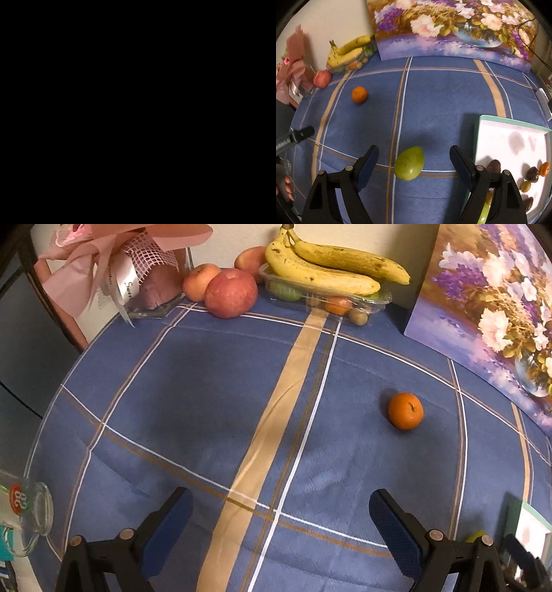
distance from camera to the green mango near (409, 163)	0.126 m
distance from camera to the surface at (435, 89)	0.209 m
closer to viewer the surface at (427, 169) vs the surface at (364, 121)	the surface at (427, 169)
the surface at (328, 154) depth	0.176 m
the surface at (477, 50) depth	0.225 m
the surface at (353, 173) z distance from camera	0.064 m
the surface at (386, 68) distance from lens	0.268 m
